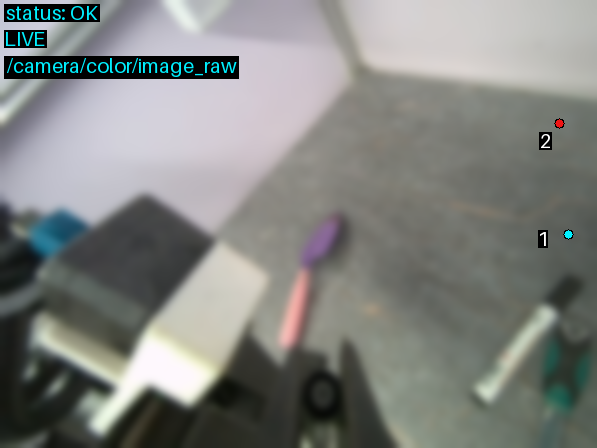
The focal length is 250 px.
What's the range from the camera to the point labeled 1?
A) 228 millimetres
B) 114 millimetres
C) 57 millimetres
A
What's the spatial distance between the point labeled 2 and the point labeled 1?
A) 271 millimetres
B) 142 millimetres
B
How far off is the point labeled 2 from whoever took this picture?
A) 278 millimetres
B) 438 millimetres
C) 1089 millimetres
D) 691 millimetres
A
